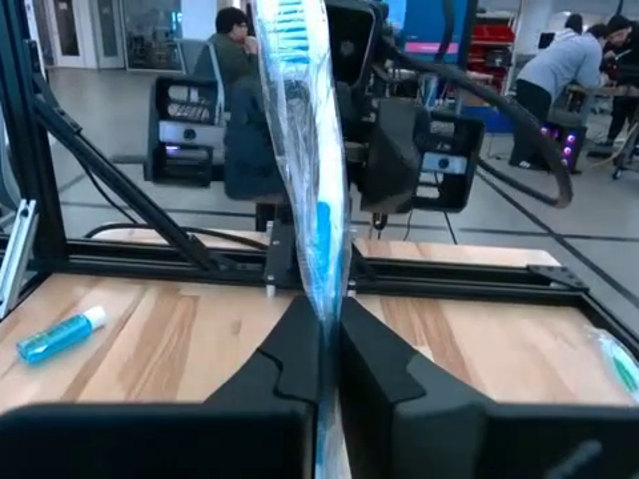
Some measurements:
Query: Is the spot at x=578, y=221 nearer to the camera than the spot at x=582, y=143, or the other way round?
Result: the spot at x=578, y=221
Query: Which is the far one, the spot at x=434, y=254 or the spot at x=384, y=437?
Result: the spot at x=434, y=254
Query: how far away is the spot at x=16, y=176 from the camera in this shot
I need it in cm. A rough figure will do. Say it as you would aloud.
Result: fifty-one centimetres
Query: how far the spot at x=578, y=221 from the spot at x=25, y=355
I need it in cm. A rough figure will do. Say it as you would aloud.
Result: three hundred seventy-one centimetres
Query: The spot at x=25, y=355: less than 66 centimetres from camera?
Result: yes
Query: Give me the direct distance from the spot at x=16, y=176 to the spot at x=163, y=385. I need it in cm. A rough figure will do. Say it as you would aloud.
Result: thirty-four centimetres
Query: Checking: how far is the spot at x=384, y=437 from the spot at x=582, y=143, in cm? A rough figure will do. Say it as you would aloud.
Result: five hundred eighteen centimetres
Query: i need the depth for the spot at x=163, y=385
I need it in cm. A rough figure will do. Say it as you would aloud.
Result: forty-one centimetres
